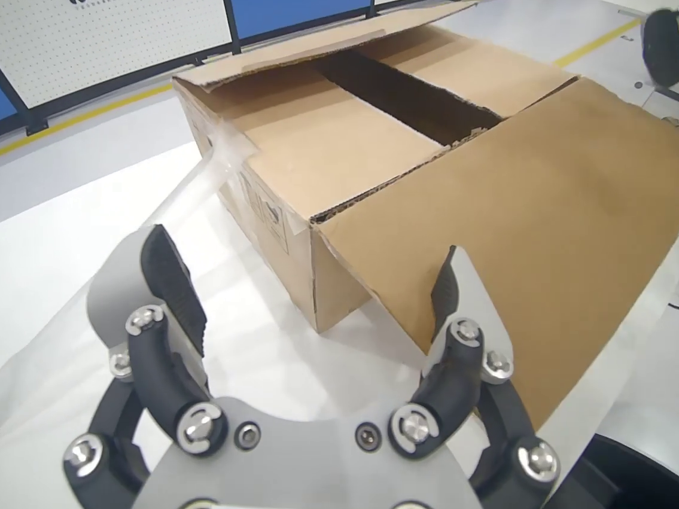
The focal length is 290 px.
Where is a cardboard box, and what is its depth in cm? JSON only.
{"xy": [404, 146], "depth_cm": 19.6}
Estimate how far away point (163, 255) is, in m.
0.100
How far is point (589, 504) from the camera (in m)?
0.351
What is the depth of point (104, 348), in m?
0.273
